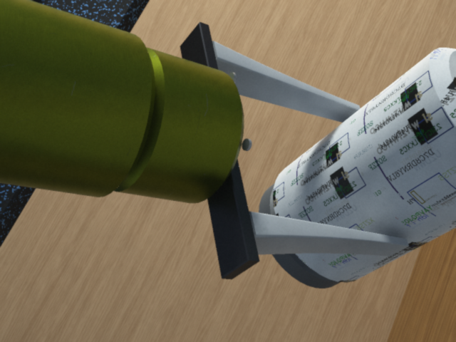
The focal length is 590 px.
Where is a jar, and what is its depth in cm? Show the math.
Position in the image: (377, 174)
Endpoints: (341, 124), (432, 239)
Size in the image = √((432 − 341)² + (239 − 124)²) = 147 px
True size ≈ 7.5 cm
Depth = focal length × true size ÷ size in the image = 590 × 7.5 ÷ 147 = 30.1 cm
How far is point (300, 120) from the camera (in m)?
1.476
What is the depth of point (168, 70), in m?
0.219
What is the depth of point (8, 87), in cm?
17.8
